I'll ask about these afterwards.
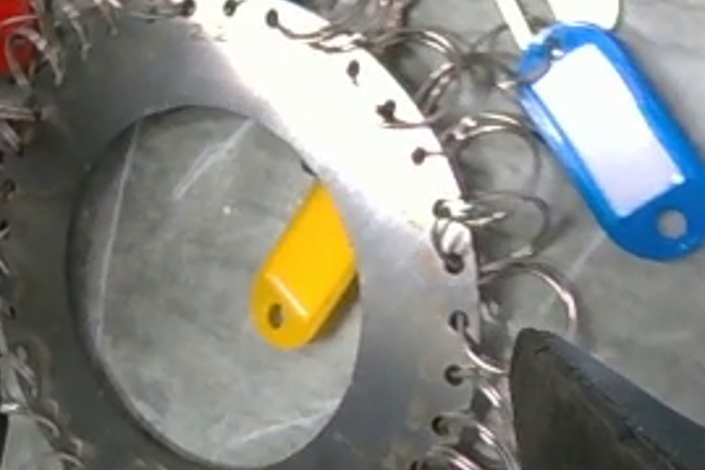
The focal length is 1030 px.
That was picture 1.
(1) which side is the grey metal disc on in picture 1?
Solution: Left
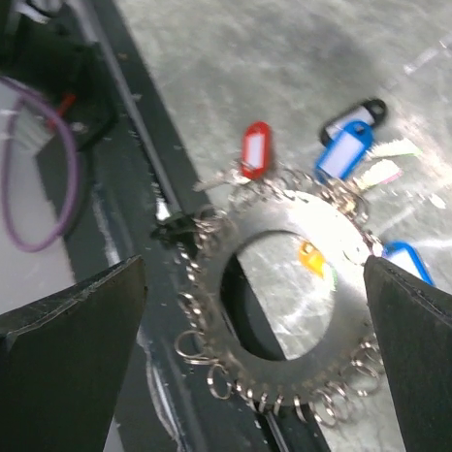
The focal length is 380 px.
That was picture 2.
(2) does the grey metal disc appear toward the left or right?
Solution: Right
